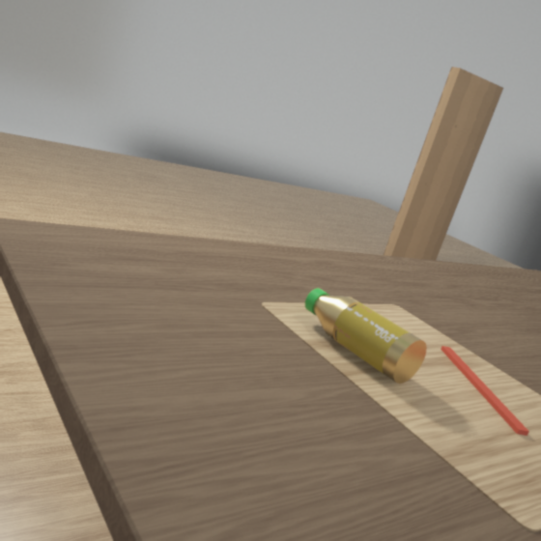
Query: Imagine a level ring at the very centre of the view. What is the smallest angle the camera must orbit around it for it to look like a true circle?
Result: 73 degrees
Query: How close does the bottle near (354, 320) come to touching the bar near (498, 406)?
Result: 8.1 centimetres
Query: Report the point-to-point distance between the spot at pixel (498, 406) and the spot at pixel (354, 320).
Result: 17.4 centimetres
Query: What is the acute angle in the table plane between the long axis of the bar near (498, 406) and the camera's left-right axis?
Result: 82 degrees
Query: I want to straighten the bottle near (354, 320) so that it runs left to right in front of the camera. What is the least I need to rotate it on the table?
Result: 50 degrees
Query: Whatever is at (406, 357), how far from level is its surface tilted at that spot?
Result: 89 degrees
